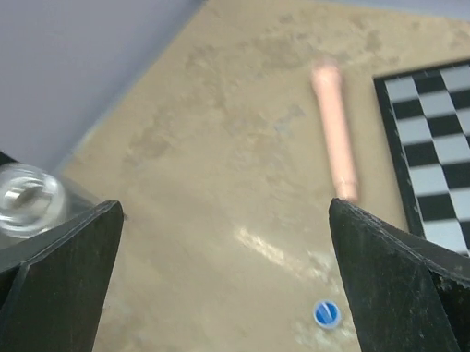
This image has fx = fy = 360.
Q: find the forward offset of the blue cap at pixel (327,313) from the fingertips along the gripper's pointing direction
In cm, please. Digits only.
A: 4.8
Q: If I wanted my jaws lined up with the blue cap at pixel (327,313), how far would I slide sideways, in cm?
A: right: 11.3
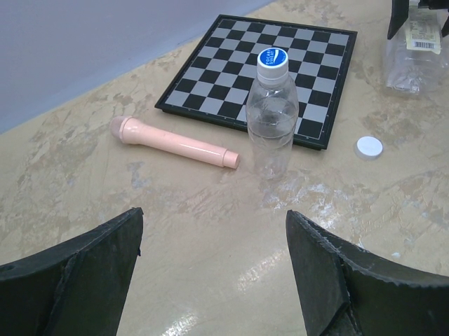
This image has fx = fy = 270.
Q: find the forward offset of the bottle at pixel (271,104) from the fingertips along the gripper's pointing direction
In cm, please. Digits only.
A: 16.4
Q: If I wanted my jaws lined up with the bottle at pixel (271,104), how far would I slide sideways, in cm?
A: right: 5.5
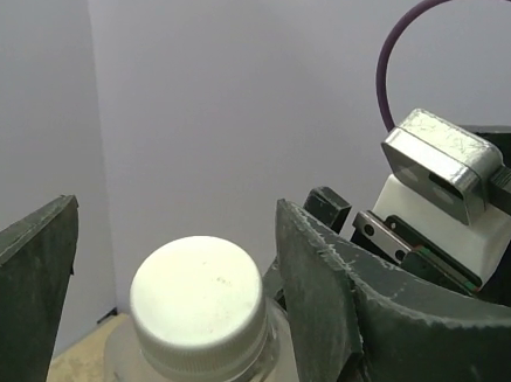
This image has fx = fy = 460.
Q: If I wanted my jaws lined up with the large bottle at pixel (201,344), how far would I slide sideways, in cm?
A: right: 0.8
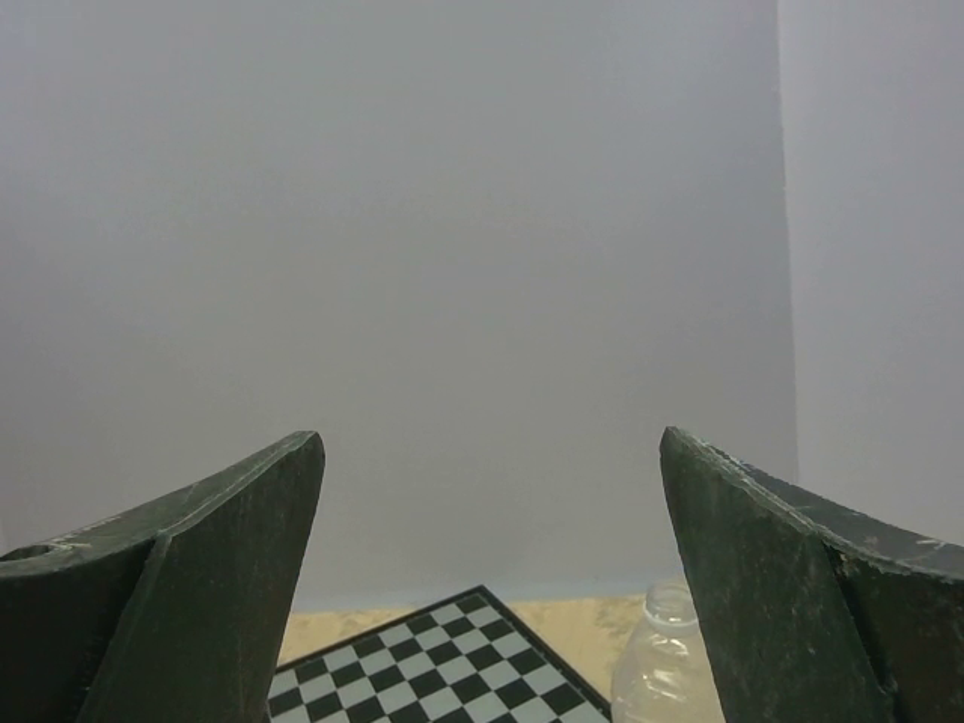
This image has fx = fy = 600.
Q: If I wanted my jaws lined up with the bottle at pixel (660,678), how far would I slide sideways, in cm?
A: right: 11.4
